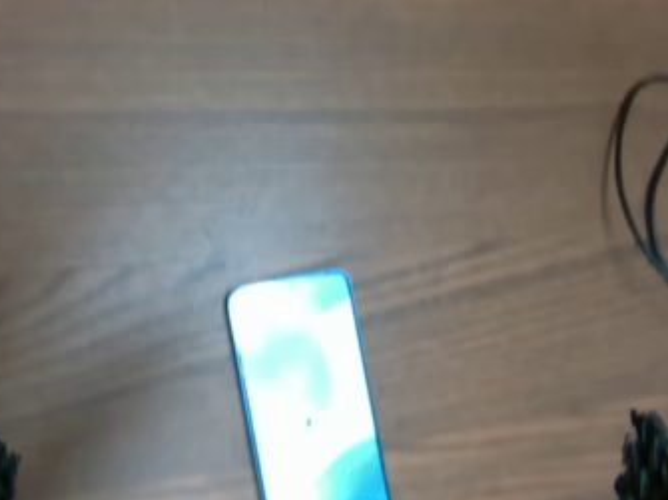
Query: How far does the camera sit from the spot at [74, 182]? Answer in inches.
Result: 14.0
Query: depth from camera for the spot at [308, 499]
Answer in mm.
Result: 373
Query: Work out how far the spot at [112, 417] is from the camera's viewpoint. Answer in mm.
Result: 351
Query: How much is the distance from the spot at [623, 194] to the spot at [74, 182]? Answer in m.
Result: 0.373
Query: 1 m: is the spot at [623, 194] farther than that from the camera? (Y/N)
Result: N
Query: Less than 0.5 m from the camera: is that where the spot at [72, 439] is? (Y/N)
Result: Y
